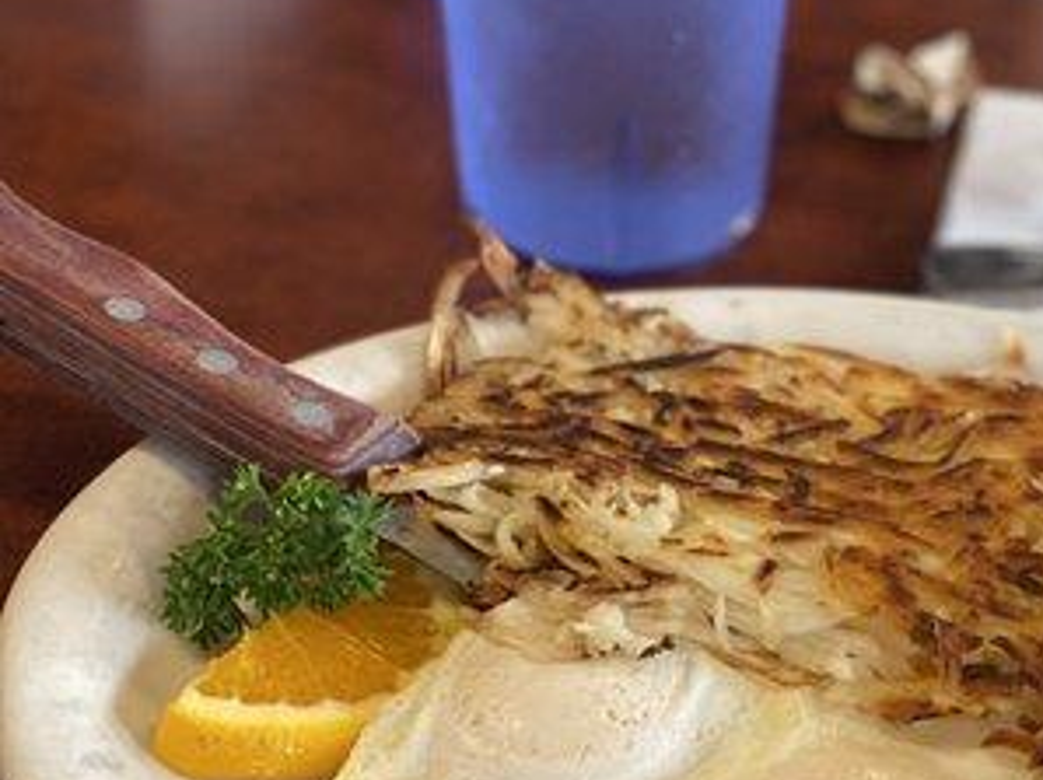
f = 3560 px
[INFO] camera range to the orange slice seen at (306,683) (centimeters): 61.7
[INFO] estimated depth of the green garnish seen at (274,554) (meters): 0.617
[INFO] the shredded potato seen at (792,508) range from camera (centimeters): 64.2
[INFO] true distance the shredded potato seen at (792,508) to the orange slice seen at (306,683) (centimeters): 9.2
